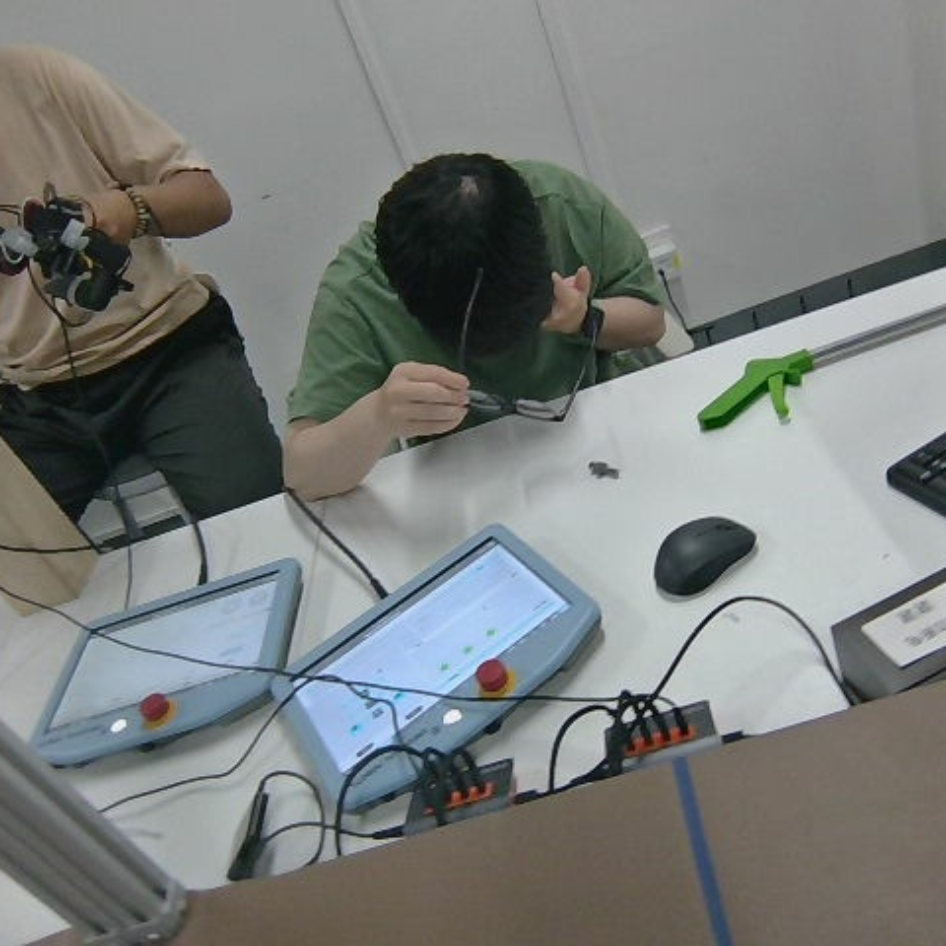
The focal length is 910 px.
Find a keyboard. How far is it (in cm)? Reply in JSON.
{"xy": [943, 473], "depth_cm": 86.9}
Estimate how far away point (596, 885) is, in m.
0.57
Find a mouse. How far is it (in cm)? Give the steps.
Location: (700, 550)
Endpoints: (657, 584), (736, 522)
Span in pixels = √((736 - 657)² + (584 - 522)²) = 100 px
Physical span ≈ 10.0 cm
Depth = focal length · physical span / span in pixels = 910 · 10.0 / 100 = 91.0 cm
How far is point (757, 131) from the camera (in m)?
2.29
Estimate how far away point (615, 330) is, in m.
1.25
